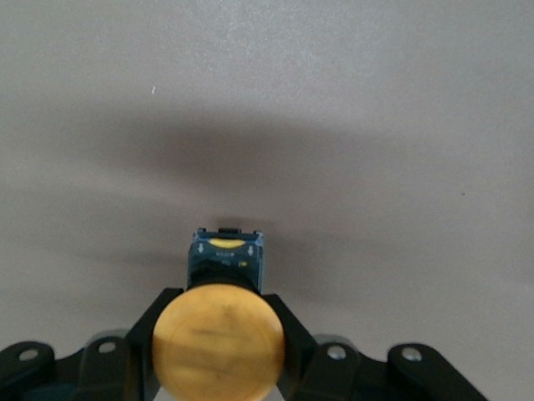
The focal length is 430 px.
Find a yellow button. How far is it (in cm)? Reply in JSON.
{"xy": [219, 339], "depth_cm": 12.0}
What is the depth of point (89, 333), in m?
0.237
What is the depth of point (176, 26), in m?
0.212
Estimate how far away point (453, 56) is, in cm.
21.6
